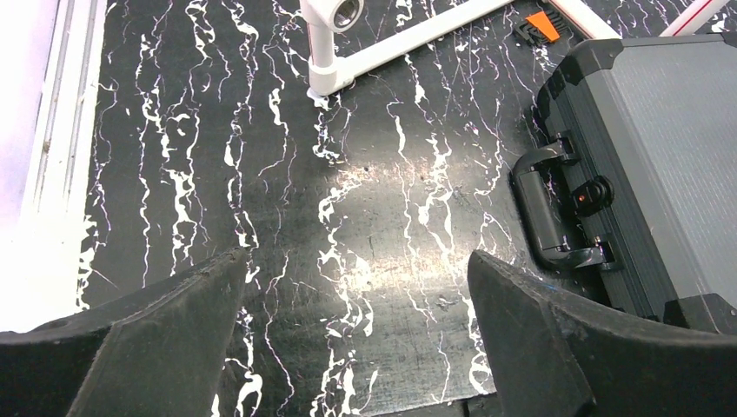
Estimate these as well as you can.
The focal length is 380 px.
Question: How much does the wrist need to advance for the fingertips to be even with the black latch at (594, 193)?
(A) 0.170 m (B) 0.105 m
Answer: A

Question: Could you tell me how far to the left or right the black latch at (594, 193) is from the fingers?
(A) 0.235 m right (B) 0.235 m left
Answer: A

